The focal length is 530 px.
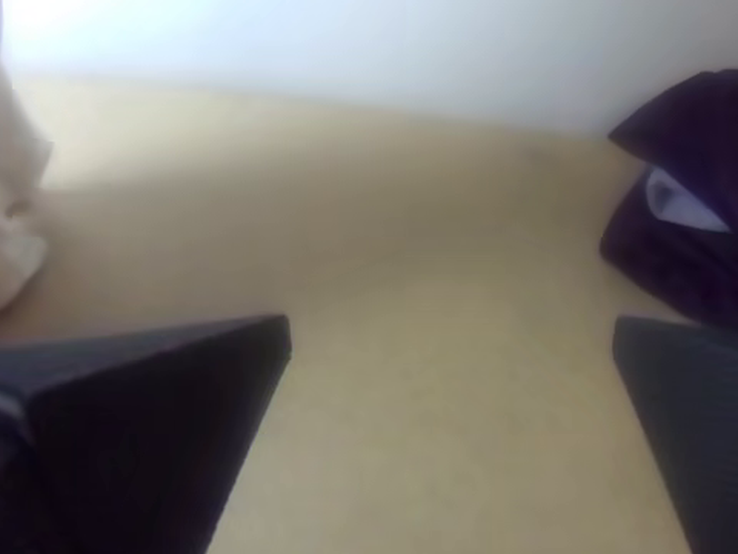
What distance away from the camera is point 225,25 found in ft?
1.955

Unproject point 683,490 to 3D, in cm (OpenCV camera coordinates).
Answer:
(5.3, 4.0, 7.6)

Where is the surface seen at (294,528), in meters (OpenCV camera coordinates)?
(-0.040, 0.123, 0.236)

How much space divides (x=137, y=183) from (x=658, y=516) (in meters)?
0.445

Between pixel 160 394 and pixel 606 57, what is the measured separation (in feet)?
1.842

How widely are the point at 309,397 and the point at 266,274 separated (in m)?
0.099

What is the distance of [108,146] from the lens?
463 mm

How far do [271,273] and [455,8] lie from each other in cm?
35.4

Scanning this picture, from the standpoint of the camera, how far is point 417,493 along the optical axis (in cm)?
24.6

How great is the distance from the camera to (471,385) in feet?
0.937

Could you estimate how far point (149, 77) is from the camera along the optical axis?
687 mm

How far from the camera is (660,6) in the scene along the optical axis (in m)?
0.427

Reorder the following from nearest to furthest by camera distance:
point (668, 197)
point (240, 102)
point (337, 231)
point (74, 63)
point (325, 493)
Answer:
point (325, 493), point (668, 197), point (337, 231), point (240, 102), point (74, 63)

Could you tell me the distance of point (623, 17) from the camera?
45.0 centimetres

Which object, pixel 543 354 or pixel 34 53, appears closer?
pixel 543 354

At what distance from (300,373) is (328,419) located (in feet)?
0.111

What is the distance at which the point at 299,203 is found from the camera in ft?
1.303

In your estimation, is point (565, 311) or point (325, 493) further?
point (565, 311)

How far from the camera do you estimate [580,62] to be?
0.502 meters

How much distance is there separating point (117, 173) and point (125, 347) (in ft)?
1.386

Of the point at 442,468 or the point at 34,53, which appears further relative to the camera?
the point at 34,53

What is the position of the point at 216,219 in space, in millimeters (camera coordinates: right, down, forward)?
(-116, -40, 387)

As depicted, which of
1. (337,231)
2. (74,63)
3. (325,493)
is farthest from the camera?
(74,63)
